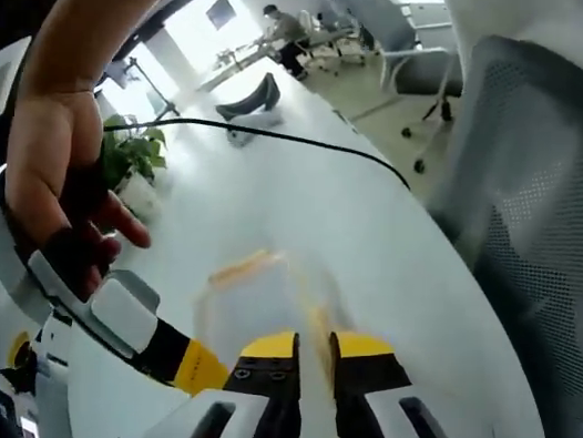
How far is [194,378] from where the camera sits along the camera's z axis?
82 mm

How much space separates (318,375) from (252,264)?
0.495 ft

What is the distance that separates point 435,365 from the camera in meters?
0.13

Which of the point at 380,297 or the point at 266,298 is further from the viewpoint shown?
the point at 266,298

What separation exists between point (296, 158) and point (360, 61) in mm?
3040

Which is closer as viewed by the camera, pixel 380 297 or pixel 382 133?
pixel 380 297

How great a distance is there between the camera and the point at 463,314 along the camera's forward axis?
0.451 feet

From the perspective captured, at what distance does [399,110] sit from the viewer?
1.53 meters

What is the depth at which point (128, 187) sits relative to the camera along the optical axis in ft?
1.56

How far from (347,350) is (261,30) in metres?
4.28

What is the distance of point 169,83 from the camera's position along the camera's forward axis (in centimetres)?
404.5

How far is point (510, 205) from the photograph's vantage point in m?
0.12

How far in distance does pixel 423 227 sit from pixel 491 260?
76 mm

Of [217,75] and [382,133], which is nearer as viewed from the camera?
[382,133]

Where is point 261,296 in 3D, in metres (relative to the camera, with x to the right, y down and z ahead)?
(-0.034, 0.083, 0.244)

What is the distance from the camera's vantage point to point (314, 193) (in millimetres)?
298

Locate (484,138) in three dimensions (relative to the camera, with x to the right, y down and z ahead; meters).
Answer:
(0.144, -0.063, 0.125)

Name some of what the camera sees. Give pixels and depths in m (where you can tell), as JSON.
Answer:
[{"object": "grey mesh chair", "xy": [551, 234]}, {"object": "black cable", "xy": [284, 136]}, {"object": "potted plant", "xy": [130, 156], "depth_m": 0.502}, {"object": "yellow side latch", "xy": [318, 319], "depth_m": 0.198}, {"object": "container", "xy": [257, 301], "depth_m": 0.242}]
